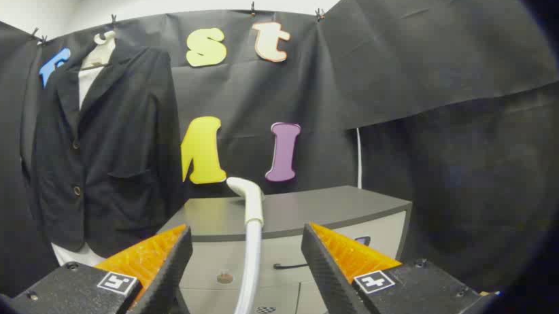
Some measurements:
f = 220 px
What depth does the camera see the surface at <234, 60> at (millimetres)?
about 944 millimetres

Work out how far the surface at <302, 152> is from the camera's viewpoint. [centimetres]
about 107.0 centimetres

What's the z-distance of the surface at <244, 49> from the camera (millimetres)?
about 954 millimetres

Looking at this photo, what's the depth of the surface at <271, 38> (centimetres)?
about 97.3 centimetres

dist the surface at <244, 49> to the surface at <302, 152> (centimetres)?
about 65.9 centimetres

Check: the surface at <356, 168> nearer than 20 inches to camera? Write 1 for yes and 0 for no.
0

